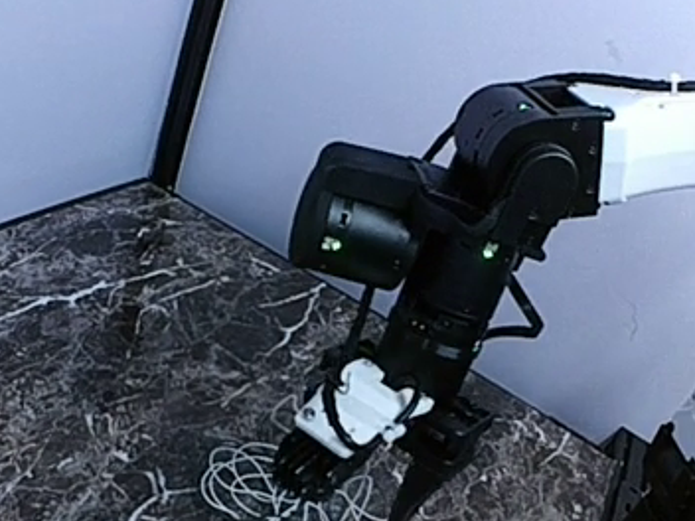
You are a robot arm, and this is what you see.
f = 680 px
Operator: how far away is point (x=330, y=101) from the camera in this shot
Measure in centimetres. Roughly is fine.
Robot: 85
Operator: how far away is point (x=358, y=385) from the camera in this shot
Measure in centimetres. Roughly is fine.
Robot: 39
Operator: how far away is point (x=514, y=103) from the camera in this shot
Measure in centimetres. Roughly is fine.
Robot: 35
Operator: how far away is point (x=551, y=109) from the camera in this shot
Measure in centimetres. Roughly is fine.
Robot: 33
Operator: how far away is point (x=253, y=433) from the camera in this shot
Measure in centimetres. Roughly is fine.
Robot: 57
Operator: how far away is point (x=52, y=500) from the camera in this shot
Measure in centimetres. Roughly is fine.
Robot: 43
Operator: From this vantage point, how far off is point (x=534, y=352) (centimetres)? Roughly is fine.
Robot: 82
